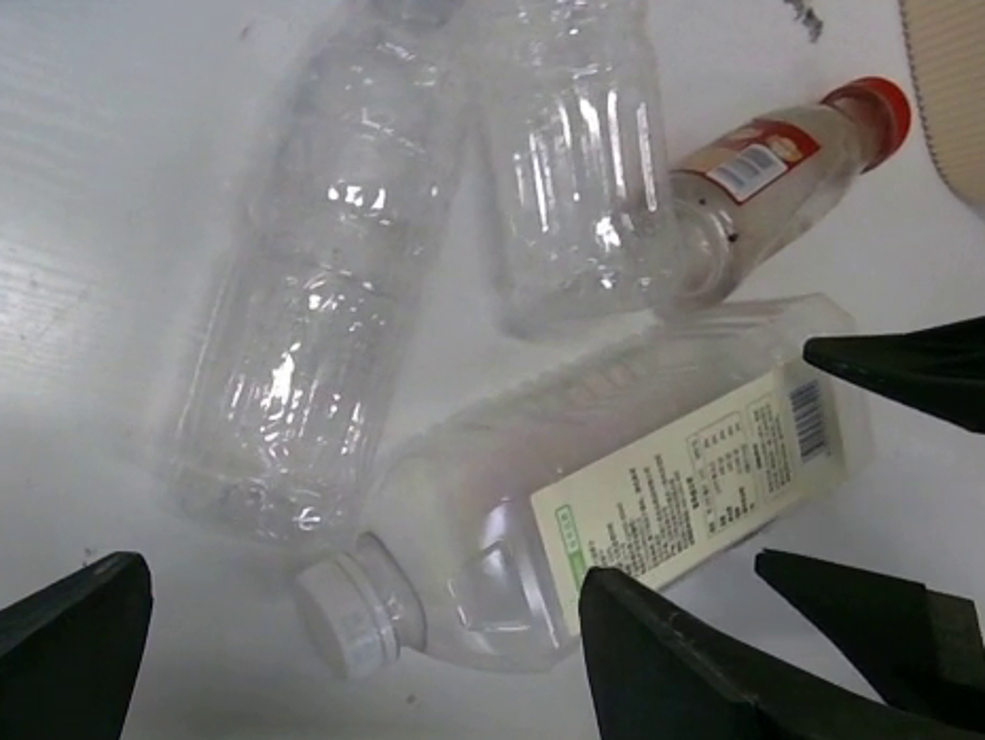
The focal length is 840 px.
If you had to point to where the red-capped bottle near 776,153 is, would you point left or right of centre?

right

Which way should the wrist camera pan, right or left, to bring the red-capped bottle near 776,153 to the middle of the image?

right

